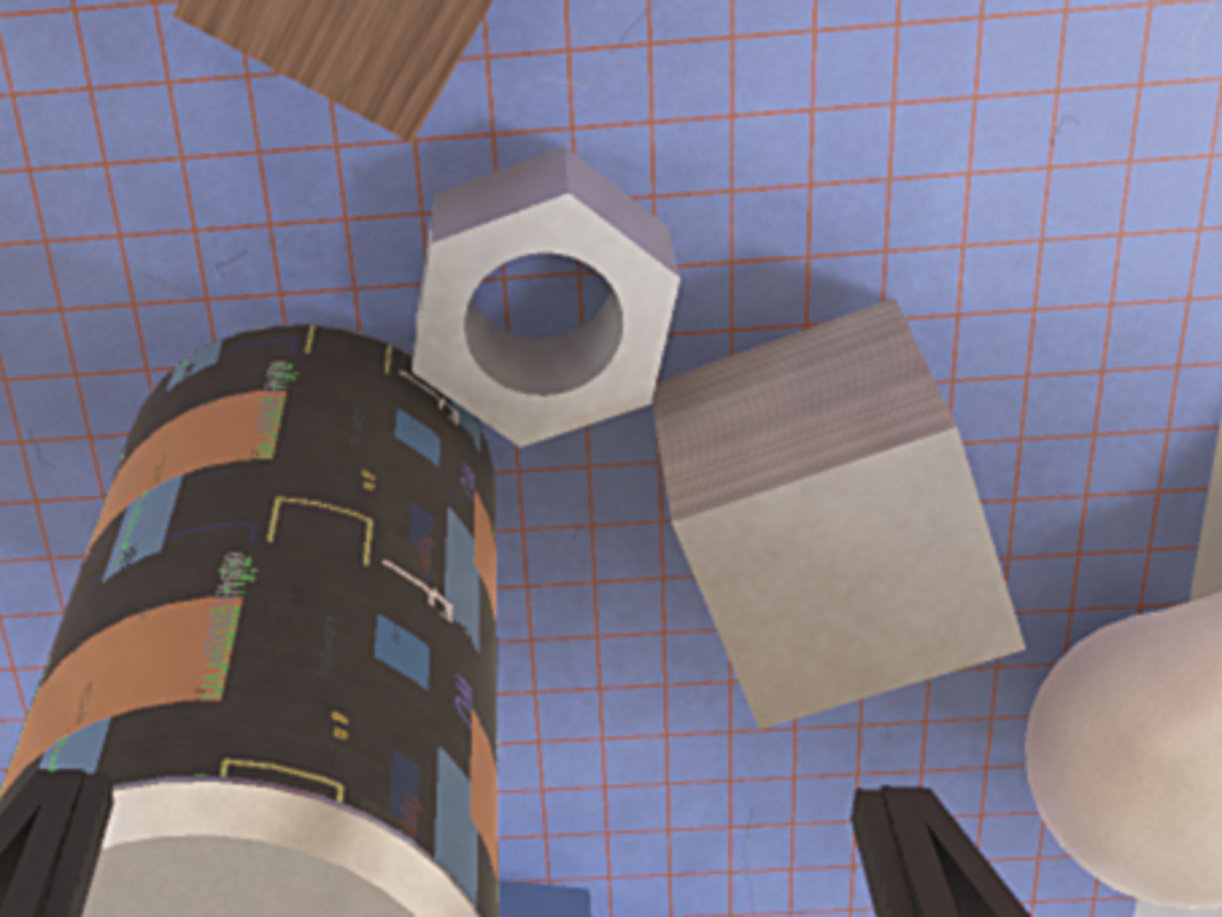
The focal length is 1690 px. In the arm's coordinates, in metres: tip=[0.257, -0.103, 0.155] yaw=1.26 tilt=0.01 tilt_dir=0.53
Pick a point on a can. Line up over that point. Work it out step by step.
Can: at (287, 670)
Spot straight below the gripper: (483, 266)
Offset right in the picture ~ -0.023 m
Offset up in the picture ~ -0.019 m
Picture right, in the arm's axes = (cos(yaw), sin(yaw)) = (cos(1.26), sin(1.26)) = (0.306, 0.952)
Picture up, in the arm's axes = (-sin(yaw), cos(yaw)) = (-0.952, 0.306)
Move = offset right * picture right + offset up * picture up = -0.023 * (0.306, 0.952) + (-0.019) * (-0.952, 0.306) = (0.011, -0.028) m
Target = tip + move = (0.257, -0.103) + (0.011, -0.028) = (0.268, -0.131) m
Distance to move = sqrt(0.011**2 + (-0.028)**2) = 0.030 m
Lined up before the move (within 0.02 m)? 0.030 >= 0.02, so no
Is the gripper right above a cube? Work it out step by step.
Cube: at (832, 516)
Spot straight below the gripper: (483, 266)
Offset right in the picture ~ 0.053 m
Offset up in the picture ~ -0.030 m
Picture right, in the arm's axes = (cos(yaw), sin(yaw)) = (cos(1.26), sin(1.26)) = (0.306, 0.952)
Picture up, in the arm's axes = (-sin(yaw), cos(yaw)) = (-0.952, 0.306)
Move = offset right * picture right + offset up * picture up = 0.053 * (0.306, 0.952) + (-0.030) * (-0.952, 0.306) = (0.045, 0.041) m
Target = tip + move = (0.257, -0.103) + (0.045, 0.041) = (0.302, -0.062) m
Distance to move = sqrt(0.045**2 + 0.041**2) = 0.061 m
Lined up (within 0.02 m)? 0.061 >= 0.02, so no
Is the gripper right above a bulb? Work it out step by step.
Bulb: at (1180, 748)
Spot straight below the gripper: (483, 266)
Offset right in the picture ~ 0.114 m
Offset up in the picture ~ -0.075 m
Picture right, in the arm's axes = (cos(yaw), sin(yaw)) = (cos(1.26), sin(1.26)) = (0.306, 0.952)
Picture up, in the arm's axes = (-sin(yaw), cos(yaw)) = (-0.952, 0.306)
Move = offset right * picture right + offset up * picture up = 0.114 * (0.306, 0.952) + (-0.075) * (-0.952, 0.306) = (0.106, 0.086) m
Target = tip + move = (0.257, -0.103) + (0.106, 0.086) = (0.363, -0.017) m
Distance to move = sqrt(0.106**2 + 0.086**2) = 0.136 m
Lined up (within 0.02 m)? 0.136 >= 0.02, so no
